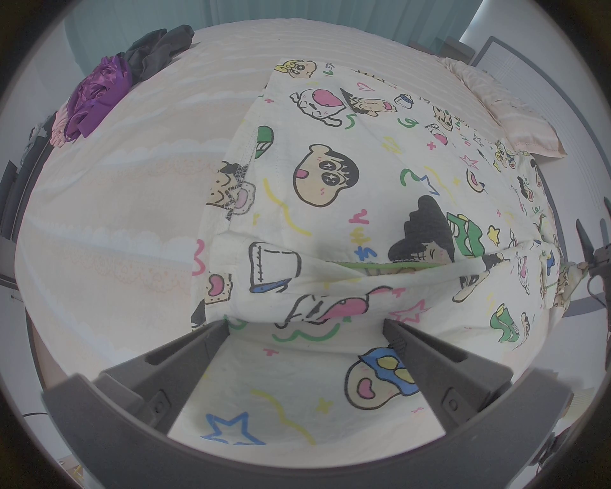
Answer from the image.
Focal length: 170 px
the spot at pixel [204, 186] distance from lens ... 0.093 m
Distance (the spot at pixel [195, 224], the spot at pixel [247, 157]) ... 0.053 m
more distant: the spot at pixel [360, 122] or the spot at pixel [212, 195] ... The spot at pixel [360, 122]
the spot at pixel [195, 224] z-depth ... 0.086 m
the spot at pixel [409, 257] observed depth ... 0.083 m
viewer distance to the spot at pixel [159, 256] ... 0.079 m
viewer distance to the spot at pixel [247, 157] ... 0.096 m
